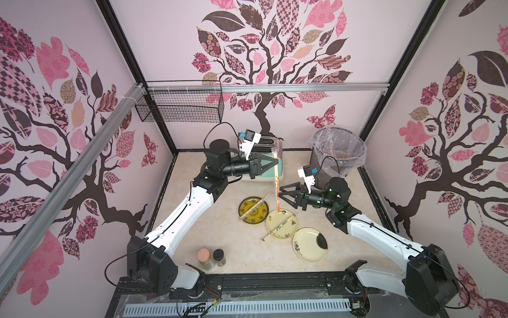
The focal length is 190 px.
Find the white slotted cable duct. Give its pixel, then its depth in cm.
(316, 305), 72.1 cm
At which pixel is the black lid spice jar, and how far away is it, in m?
(218, 254), 0.739 m
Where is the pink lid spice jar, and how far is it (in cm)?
(204, 255), 72.6 cm
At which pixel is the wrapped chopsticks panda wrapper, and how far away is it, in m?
(291, 217), 0.924 m
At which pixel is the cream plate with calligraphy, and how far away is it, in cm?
(278, 217), 92.6 cm
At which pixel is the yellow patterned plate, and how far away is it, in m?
(259, 213), 0.953 m
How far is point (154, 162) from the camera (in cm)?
105.3
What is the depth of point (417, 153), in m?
0.814
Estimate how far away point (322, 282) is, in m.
0.756
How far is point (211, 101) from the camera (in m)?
0.965
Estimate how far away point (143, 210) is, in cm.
95.3
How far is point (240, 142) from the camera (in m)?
0.601
